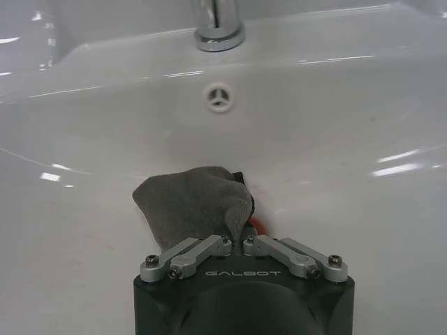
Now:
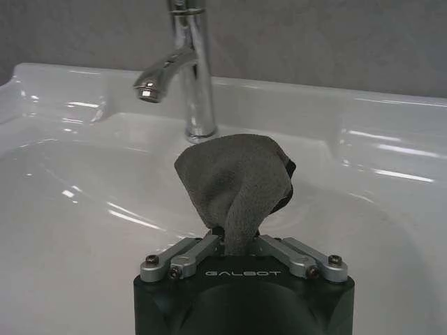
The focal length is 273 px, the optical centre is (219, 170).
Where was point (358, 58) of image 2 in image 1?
out of view
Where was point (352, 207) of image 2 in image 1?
out of view
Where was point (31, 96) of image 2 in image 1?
out of view
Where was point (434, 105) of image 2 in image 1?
out of view
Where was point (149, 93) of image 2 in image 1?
out of view
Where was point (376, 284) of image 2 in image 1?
out of view
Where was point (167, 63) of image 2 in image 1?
out of view
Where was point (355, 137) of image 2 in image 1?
out of view
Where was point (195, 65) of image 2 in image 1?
out of view
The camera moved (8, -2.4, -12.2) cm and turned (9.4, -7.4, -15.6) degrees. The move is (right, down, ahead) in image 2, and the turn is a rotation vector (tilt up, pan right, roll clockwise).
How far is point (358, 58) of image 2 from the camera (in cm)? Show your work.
In image 1: out of view, so can't triangulate
Depth by eye ≈ 33.6 cm
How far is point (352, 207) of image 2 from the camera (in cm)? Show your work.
In image 1: out of view, so can't triangulate
Depth by eye ≈ 29.8 cm
